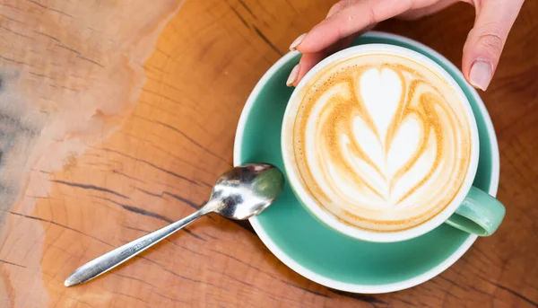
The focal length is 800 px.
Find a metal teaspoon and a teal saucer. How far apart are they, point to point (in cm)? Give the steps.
Metal teaspoon: at (221, 201), depth ≈ 46.2 cm
Teal saucer: at (327, 243), depth ≈ 46.3 cm
Gap in the image plane ≈ 6.6 cm
Depth gap = 46.3 - 46.2 = 0.1 cm
Straight-line distance = √(gap in the image plane² + depth gap²) = √(6.6² + 0.1²) = 6.6 cm
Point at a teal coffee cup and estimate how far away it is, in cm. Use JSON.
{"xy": [460, 198], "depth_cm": 42.4}
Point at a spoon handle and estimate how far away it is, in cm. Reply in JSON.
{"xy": [128, 251], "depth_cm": 45.8}
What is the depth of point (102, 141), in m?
0.483
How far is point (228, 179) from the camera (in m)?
0.462
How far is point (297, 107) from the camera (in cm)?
44.2
